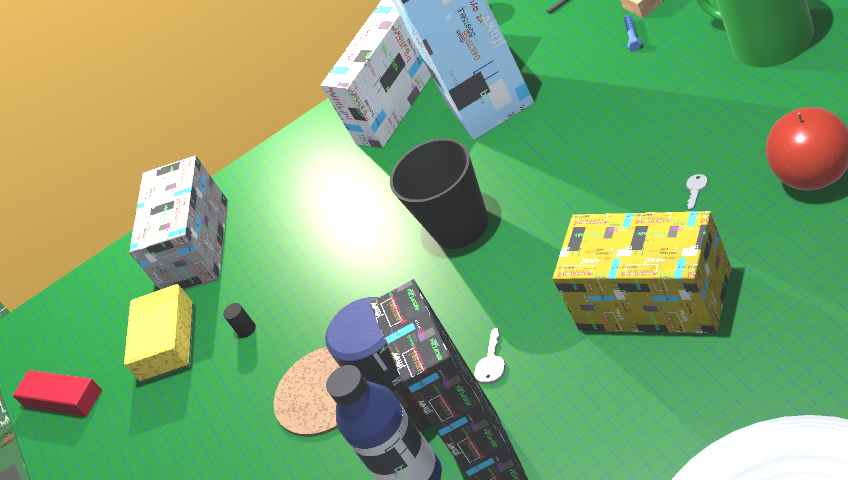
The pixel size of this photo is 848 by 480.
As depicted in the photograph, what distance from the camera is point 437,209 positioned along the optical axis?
1.322 meters

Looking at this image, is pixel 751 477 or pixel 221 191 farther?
pixel 221 191

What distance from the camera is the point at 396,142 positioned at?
1.518 meters

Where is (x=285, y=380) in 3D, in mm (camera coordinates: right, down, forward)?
(-131, 133, 1344)

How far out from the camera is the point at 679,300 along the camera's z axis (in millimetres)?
1169

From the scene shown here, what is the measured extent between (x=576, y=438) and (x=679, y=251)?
0.176 meters

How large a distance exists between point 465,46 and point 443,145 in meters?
0.109

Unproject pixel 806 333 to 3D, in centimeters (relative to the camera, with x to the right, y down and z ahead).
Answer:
(31.1, 7.6, 115.5)

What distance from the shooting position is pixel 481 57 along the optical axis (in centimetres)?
141.4

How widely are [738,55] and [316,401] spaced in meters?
0.529

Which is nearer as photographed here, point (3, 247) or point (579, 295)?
point (579, 295)

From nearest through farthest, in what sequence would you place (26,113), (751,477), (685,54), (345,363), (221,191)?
(751,477) < (345,363) < (685,54) < (221,191) < (26,113)

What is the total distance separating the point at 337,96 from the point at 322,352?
0.947ft

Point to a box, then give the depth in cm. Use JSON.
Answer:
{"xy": [179, 225], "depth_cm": 144.7}

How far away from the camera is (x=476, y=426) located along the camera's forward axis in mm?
1090

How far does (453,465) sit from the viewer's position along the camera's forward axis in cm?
120.7

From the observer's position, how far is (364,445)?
3.735 feet

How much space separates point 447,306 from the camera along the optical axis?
1.331 meters
